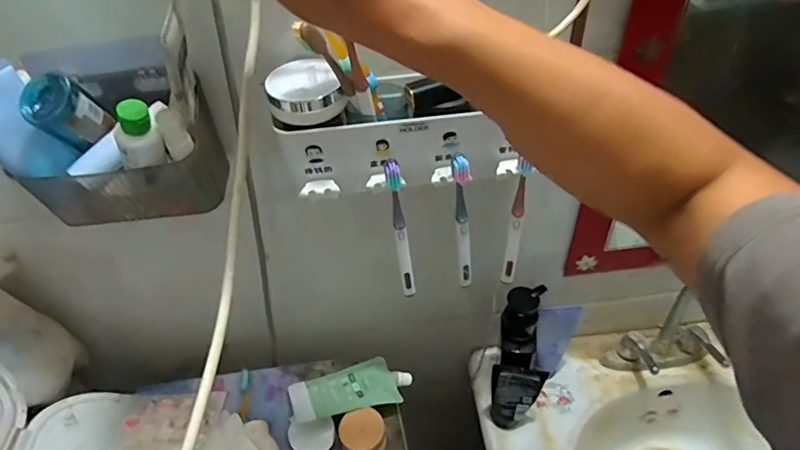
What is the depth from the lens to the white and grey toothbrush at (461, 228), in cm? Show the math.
Edge pixels: (460, 153), (469, 285)
Physical size parallel to the image plane ≈ 13.8 cm
Size in pixels = √((469 − 460)² + (285 − 153)²) = 132 px
Focal length ≈ 480 px
Distance from the camera = focal length × physical size ÷ size in pixels = 480 × 13.8 ÷ 132 = 50.2 cm
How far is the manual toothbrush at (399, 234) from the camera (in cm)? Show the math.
Edge pixels: (391, 158), (412, 296)
Physical size parallel to the image plane ≈ 14.4 cm
Size in pixels = √((412 − 391)² + (296 − 158)²) = 140 px
Distance from the camera = focal length × physical size ÷ size in pixels = 480 × 14.4 ÷ 140 = 49.4 cm
